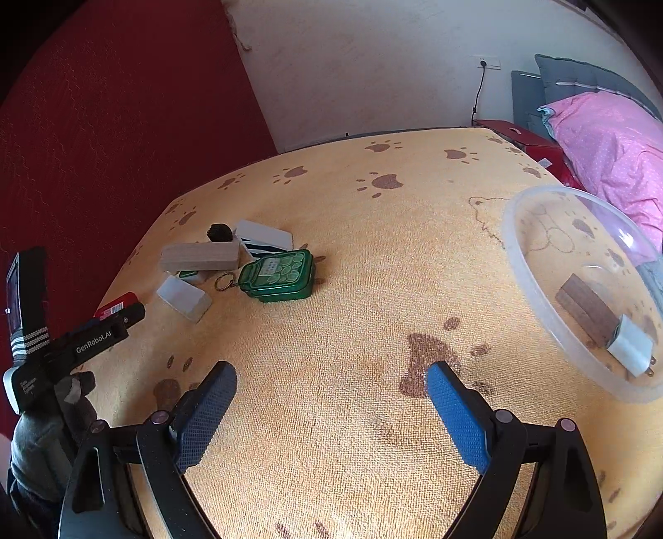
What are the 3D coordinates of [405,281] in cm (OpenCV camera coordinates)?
(5.5, -0.9, 19.1)

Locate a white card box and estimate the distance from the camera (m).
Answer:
(263, 238), 0.238 m

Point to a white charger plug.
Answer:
(630, 348)

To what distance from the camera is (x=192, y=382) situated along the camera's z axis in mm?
178

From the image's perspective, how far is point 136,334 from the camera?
0.777 ft

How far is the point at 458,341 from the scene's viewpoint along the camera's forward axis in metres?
0.149

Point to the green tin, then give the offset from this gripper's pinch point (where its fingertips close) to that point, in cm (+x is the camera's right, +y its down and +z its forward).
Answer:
[278,273], offset (-4.6, -5.2, 7.5)

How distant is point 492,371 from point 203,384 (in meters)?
0.155

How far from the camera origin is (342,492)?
0.358 ft

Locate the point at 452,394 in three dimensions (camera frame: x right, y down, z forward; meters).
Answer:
(0.046, 0.039, 0.085)

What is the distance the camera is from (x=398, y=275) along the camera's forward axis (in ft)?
0.645

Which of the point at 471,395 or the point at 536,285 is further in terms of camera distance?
the point at 536,285

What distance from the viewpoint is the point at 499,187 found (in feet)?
0.801

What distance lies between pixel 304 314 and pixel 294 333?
0.017m

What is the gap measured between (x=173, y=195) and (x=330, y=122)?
3.691ft

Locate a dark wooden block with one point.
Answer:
(586, 309)

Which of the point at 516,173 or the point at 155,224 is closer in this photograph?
the point at 516,173

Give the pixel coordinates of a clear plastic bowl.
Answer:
(522, 265)

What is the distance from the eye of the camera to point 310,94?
1.148 m

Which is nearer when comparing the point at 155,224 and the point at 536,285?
the point at 536,285

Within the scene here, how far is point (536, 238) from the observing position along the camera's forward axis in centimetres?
18.2

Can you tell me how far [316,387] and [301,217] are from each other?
0.648 feet

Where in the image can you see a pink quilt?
[613, 141]
